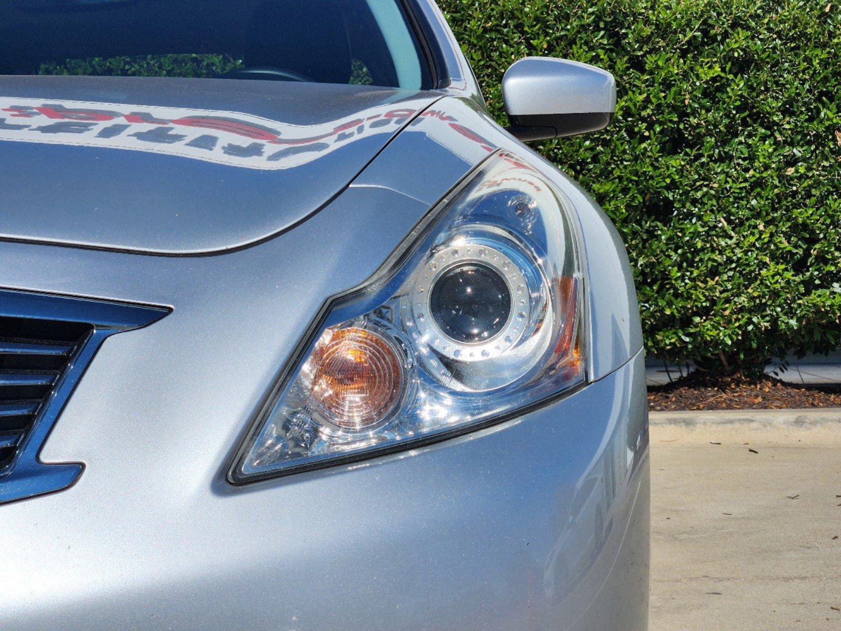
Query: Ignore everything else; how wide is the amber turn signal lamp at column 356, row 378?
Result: 0.1 meters
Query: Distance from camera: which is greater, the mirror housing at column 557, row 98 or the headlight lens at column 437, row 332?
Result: the mirror housing
